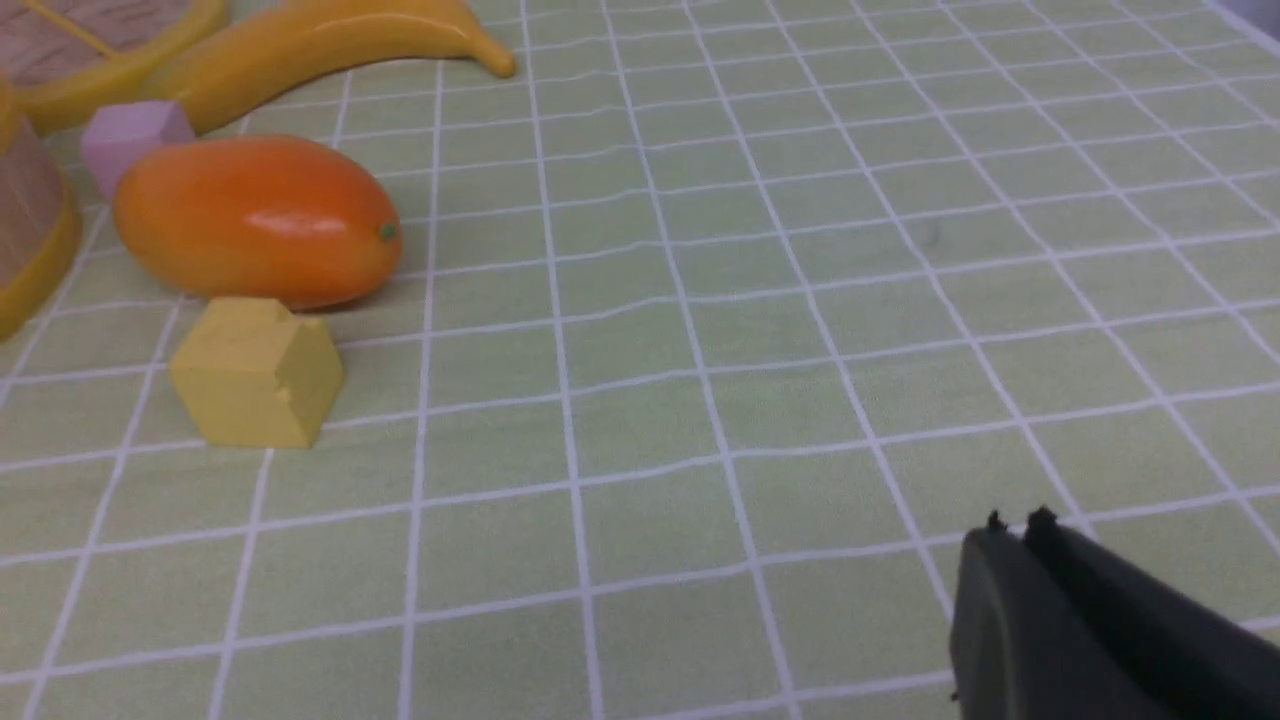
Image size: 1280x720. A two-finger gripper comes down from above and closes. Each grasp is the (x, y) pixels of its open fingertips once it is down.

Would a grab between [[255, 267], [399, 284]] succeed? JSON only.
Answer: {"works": false, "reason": "misses"}

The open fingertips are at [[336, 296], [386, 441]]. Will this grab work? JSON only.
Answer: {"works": false, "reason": "slips"}

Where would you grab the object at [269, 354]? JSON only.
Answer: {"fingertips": [[270, 487], [351, 318]]}

